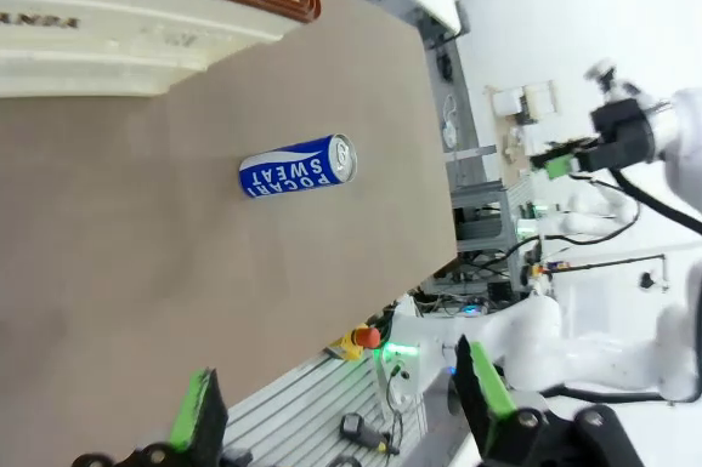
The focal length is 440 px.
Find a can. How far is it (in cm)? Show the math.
Location: (298, 166)
Edge pixels: (292, 145), (303, 190)
Size in the image = √((303 - 292)² + (190 - 145)²) = 46 px
Real size ≈ 4.8 cm
Distance = focal length × real size / size in the image = 440 × 4.8 / 46 = 45.9 cm
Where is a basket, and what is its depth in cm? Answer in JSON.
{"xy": [119, 26], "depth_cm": 24.0}
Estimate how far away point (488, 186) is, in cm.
254.6
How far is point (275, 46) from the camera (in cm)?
58.1
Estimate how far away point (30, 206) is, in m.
0.302
